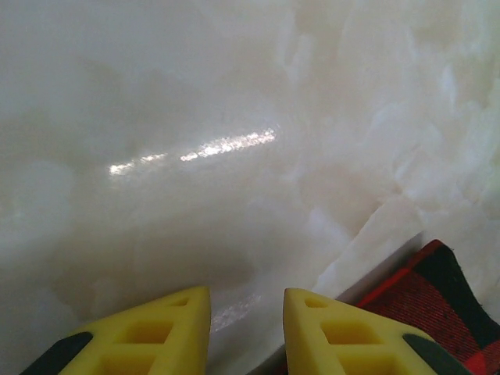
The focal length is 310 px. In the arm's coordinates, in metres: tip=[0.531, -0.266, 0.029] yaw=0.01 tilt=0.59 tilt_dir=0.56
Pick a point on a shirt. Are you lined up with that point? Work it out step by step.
Shirt: at (437, 297)
Spot straight below the gripper: (237, 293)
Gap right in the image ≈ 0.077 m
Gap up in the image ≈ -0.012 m
Image right, in the arm's axes = (cos(yaw), sin(yaw)) = (cos(0.01), sin(0.01)) = (1.000, 0.010)
Image up, in the arm's axes = (-sin(yaw), cos(yaw)) = (-0.010, 1.000)
Move = gap right × image right + gap up × image up = 0.077 × (1.000, 0.010) + (-0.012) × (-0.010, 1.000) = (0.077, -0.011) m
Target = tip + move = (0.531, -0.266) + (0.077, -0.011) = (0.608, -0.277) m
Length of the move = √(0.077² + (-0.011)²) = 0.078 m
Lined up (within 0.02 m)? 0.078 ≥ 0.02, so no
